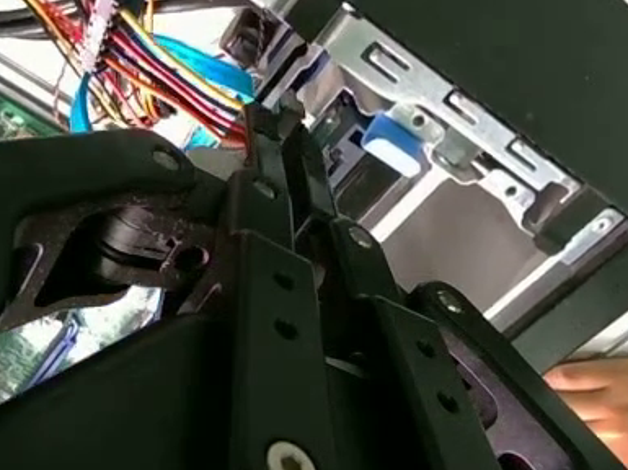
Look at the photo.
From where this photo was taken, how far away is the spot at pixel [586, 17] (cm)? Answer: 14.9 cm
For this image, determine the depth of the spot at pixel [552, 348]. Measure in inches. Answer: 8.0 in
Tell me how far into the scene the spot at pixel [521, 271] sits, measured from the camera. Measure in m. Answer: 0.207 m
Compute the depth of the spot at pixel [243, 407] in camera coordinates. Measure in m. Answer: 0.069 m
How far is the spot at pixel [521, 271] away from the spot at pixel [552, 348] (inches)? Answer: 0.9 in
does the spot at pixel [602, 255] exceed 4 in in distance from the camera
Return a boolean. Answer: True
